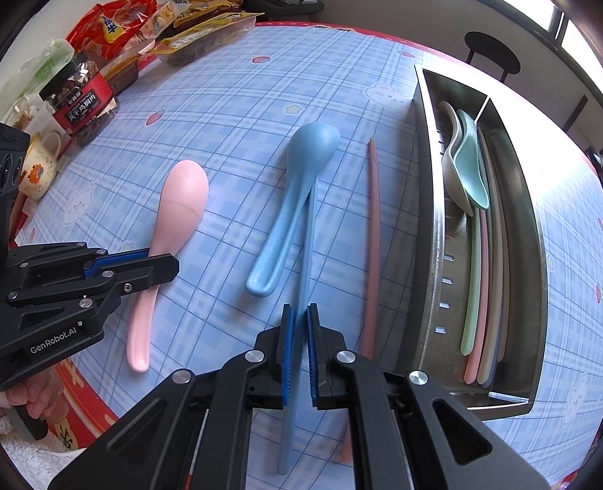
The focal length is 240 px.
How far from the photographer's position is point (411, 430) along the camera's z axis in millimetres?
50

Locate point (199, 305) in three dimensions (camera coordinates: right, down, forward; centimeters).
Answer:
(-6.4, 3.7, 13.4)

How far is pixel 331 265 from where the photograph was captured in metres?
0.139

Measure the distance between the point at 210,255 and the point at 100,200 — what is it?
16.0 cm

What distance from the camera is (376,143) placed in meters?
0.174

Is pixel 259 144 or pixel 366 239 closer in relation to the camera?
pixel 366 239

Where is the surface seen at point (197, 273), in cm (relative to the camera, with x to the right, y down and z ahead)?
(-6.8, 1.8, 14.2)

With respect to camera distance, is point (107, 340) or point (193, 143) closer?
point (107, 340)

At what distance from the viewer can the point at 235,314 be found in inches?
5.17

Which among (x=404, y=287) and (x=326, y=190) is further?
(x=326, y=190)

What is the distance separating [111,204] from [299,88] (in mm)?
223

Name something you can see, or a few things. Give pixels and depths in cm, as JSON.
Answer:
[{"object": "blue chopstick", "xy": [305, 264], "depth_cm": 13.8}]

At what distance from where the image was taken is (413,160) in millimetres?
167

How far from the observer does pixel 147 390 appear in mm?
112

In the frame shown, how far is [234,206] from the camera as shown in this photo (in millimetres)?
158

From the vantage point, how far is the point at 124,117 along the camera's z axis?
23.3 centimetres

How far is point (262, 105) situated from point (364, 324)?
21.0cm

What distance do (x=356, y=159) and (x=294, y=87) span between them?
0.120 m
